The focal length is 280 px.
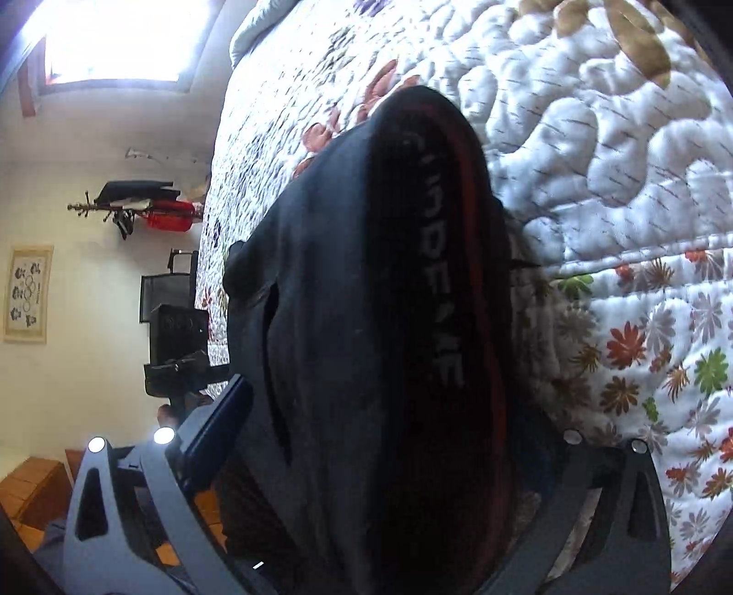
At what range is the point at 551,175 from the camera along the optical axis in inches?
2.52

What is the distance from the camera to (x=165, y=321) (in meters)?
0.290

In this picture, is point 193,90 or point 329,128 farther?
point 193,90

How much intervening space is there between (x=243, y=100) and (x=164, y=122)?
6.325ft

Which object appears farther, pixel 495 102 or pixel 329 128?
pixel 329 128

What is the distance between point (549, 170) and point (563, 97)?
28mm

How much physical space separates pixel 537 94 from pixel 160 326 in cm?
39.7

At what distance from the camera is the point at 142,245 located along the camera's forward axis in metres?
1.937

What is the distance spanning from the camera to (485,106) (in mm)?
77

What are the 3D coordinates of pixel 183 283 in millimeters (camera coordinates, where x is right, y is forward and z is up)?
(-1620, 2081, 141)

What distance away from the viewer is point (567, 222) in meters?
0.063

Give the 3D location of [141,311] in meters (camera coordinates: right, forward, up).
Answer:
(-1.989, 1.871, -0.099)

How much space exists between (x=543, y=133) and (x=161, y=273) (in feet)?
9.195

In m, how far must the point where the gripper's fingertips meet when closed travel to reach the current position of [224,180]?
0.741

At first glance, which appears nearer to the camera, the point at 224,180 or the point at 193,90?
the point at 224,180

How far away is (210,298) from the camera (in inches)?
23.26

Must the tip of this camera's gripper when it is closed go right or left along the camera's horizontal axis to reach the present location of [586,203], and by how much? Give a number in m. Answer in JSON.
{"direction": "right", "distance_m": 0.059}

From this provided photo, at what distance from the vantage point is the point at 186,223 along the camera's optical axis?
6.911 feet

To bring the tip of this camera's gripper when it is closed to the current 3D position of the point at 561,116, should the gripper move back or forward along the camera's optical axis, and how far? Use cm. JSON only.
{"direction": "back", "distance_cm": 7.3}

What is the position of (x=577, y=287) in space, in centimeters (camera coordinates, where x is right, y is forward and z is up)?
(5.9, 6.3, 0.3)

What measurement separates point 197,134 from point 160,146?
1.466ft

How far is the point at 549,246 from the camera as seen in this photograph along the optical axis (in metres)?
0.069

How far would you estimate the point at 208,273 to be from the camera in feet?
2.117

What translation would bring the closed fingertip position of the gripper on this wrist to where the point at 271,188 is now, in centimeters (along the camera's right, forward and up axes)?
(-10.2, 13.6, 15.2)

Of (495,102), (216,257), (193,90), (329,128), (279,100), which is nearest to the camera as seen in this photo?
(495,102)

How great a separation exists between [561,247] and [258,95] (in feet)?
2.477

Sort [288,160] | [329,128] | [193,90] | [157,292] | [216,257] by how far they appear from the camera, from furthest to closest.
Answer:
[157,292] → [193,90] → [216,257] → [288,160] → [329,128]
